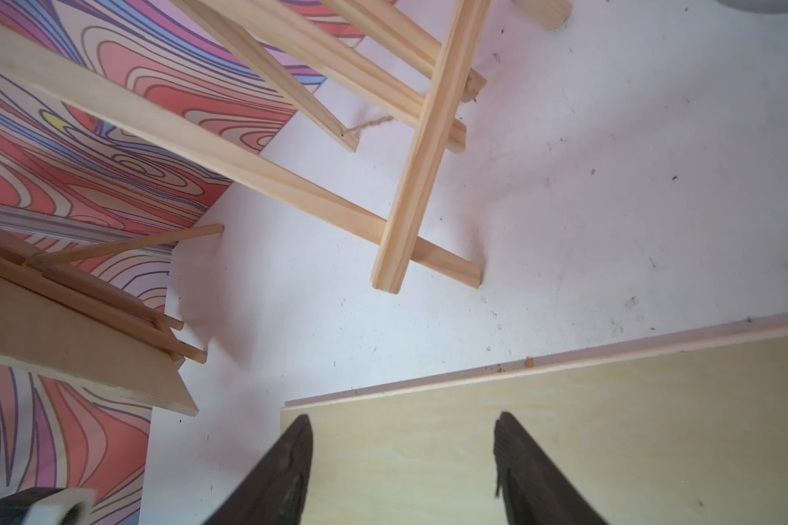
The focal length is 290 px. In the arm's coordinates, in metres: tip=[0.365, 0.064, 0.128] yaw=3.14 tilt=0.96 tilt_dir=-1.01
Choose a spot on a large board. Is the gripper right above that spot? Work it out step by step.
Large board: at (701, 436)
Spot straight below the gripper: (520, 397)
Gap right in the picture ≈ 0.080 m
Gap up in the picture ≈ -0.010 m
Picture right, in the arm's axes = (cos(yaw), sin(yaw)) = (cos(3.14), sin(3.14)) = (-1.000, 0.002)
Picture up, in the arm's axes = (-sin(yaw), cos(yaw)) = (-0.002, -1.000)
Move = gap right · picture right + gap up · picture up = 0.080 · (-1.000, 0.002) + (-0.010) · (-0.002, -1.000) = (-0.080, 0.010) m
Target = tip + move = (0.365, 0.064) + (-0.080, 0.010) = (0.285, 0.074) m
Length of the move = √((-0.080)² + 0.010²) = 0.081 m
Lined up (within 0.02 m)? 0.081 ≥ 0.02, so no
